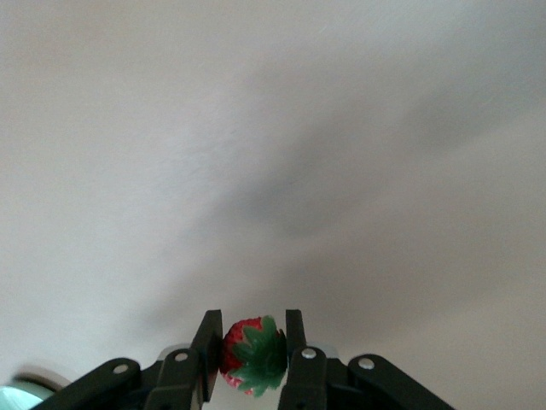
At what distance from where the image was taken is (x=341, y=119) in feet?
0.837

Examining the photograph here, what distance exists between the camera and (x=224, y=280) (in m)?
0.365

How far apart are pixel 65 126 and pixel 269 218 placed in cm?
21.9

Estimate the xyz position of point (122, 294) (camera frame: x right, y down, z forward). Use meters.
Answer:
(-0.196, 0.113, 0.421)

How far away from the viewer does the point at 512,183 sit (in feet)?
0.810

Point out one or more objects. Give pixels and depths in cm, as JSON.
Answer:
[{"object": "strawberry", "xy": [252, 354], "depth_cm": 13.8}]

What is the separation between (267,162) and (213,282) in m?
0.161

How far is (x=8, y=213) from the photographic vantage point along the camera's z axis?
399mm

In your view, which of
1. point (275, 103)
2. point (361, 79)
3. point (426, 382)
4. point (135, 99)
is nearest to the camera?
point (361, 79)

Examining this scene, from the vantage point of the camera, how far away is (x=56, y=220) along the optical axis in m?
0.384

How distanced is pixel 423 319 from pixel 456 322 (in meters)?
0.030

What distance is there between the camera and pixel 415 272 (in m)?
0.303

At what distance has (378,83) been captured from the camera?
23.8 centimetres

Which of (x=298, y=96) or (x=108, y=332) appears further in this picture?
(x=108, y=332)

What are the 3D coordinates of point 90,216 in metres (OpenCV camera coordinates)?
(-0.208, 0.011, 0.369)

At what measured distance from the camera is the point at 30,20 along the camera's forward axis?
10.94 inches

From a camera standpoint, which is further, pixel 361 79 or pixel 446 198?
pixel 446 198

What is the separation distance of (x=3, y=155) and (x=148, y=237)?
0.585 feet
